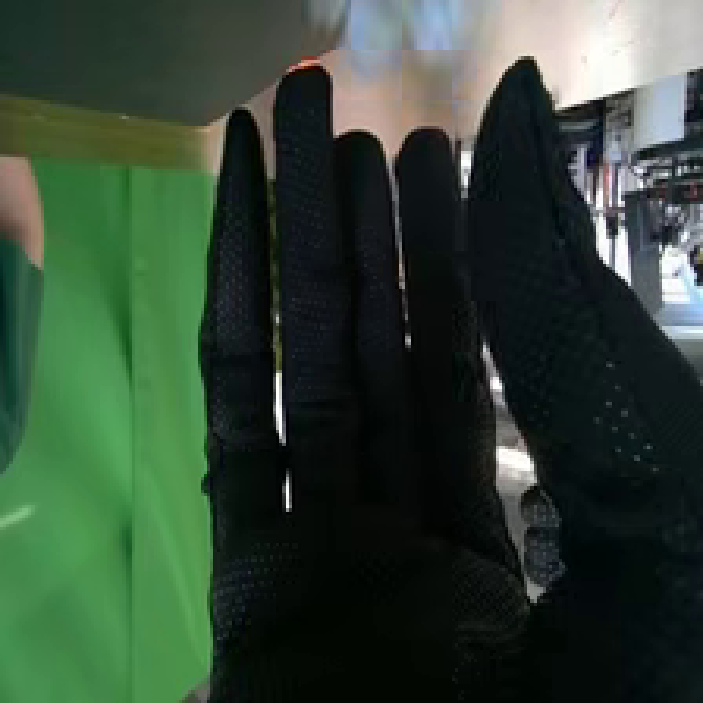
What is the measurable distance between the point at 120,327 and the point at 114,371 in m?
0.079

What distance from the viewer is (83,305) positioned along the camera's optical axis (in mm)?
1027

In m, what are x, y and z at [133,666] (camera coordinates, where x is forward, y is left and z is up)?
(1.211, 0.764, -0.617)

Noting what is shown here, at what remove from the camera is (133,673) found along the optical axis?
3.979 feet

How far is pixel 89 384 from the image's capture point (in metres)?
1.046

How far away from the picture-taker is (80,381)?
1028 mm

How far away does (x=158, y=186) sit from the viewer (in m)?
1.193

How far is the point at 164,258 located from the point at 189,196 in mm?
172

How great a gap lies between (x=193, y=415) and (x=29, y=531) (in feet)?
1.530

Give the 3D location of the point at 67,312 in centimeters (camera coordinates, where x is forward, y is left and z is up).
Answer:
(99.8, 81.7, 5.9)

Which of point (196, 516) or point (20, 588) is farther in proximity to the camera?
point (196, 516)

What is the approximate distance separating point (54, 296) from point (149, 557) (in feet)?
1.798

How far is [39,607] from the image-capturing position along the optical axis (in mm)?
1011

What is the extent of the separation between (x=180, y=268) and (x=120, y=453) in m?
0.393

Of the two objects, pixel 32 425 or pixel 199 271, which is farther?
pixel 199 271

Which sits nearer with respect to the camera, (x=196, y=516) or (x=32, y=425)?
(x=32, y=425)

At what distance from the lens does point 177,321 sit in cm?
123.8

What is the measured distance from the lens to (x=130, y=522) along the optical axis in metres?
1.156

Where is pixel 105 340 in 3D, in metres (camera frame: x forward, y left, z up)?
(1.071, 0.761, 0.015)

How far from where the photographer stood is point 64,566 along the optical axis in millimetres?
1049

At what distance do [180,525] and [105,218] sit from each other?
2.072 ft
